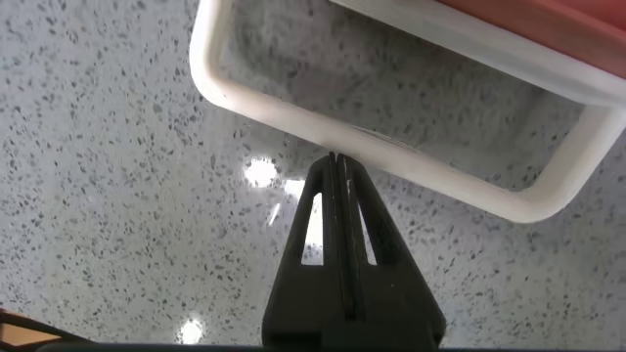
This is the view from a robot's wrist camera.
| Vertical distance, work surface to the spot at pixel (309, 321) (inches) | 4 |
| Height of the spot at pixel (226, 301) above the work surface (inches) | 0 |
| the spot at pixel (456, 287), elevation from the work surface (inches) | 0 |
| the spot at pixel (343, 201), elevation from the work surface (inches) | 3 |
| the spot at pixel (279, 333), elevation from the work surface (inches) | 4 |
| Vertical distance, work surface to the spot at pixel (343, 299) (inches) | 4 |
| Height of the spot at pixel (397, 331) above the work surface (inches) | 4 |
